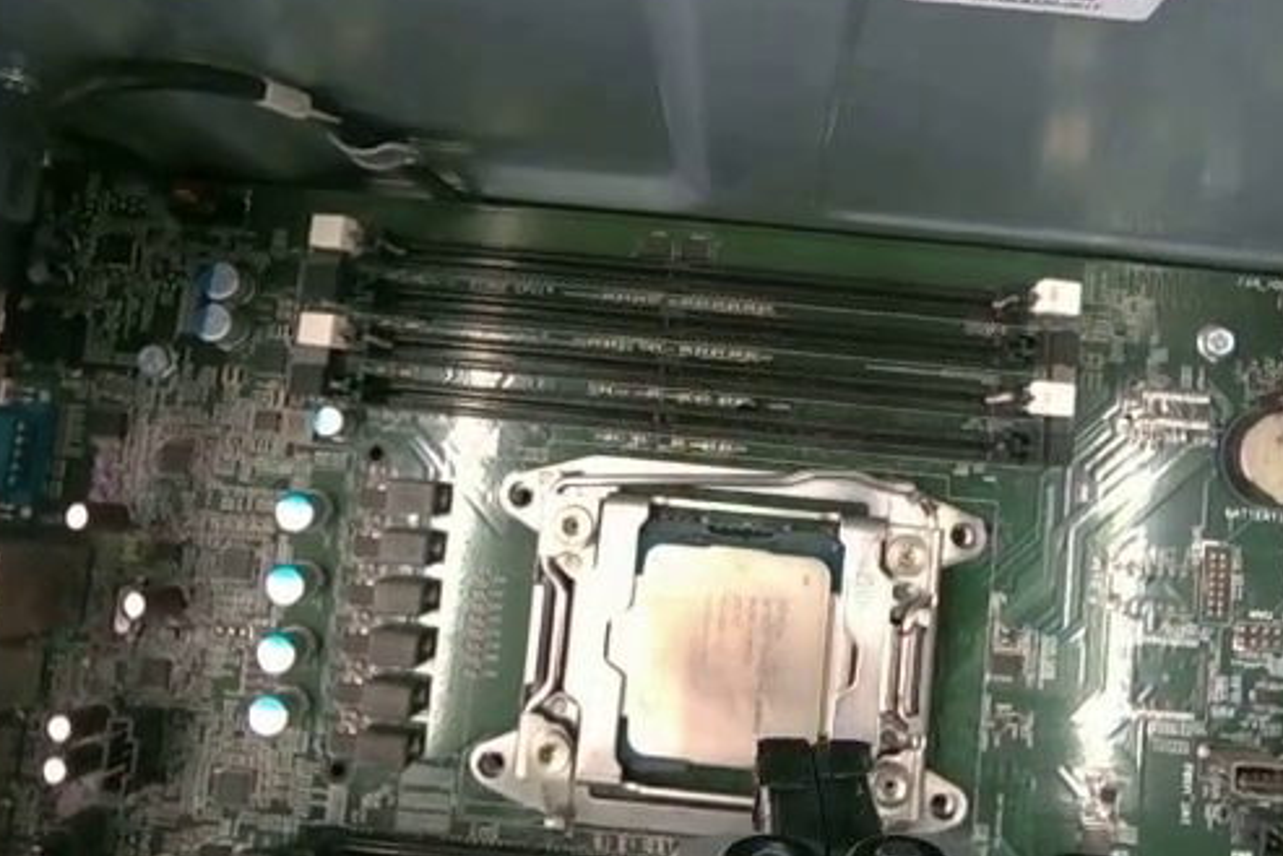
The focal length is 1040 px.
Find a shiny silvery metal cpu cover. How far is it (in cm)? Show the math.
Pixel: (555, 651)
Opposite edges: (533, 637), (930, 667)
Span in the image = √((930 − 533)² + (667 − 637)²) = 398 px
Real span ≈ 8.1 cm
Distance from the camera = focal length × real span ÷ span in the image = 1040 × 8.1 ÷ 398 = 21.2 cm
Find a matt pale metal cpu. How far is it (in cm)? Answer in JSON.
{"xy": [735, 628], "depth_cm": 20.9}
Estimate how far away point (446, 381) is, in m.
0.220
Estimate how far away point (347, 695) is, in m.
0.214
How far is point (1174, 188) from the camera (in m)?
0.185
